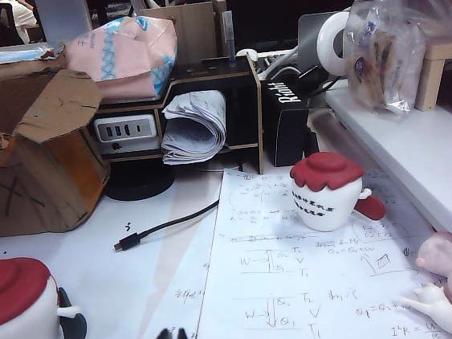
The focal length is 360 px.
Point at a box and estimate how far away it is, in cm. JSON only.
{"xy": [29, 181], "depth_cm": 36.5}
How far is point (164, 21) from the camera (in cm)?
56.2
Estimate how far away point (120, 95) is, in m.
0.437
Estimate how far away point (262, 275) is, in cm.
32.4
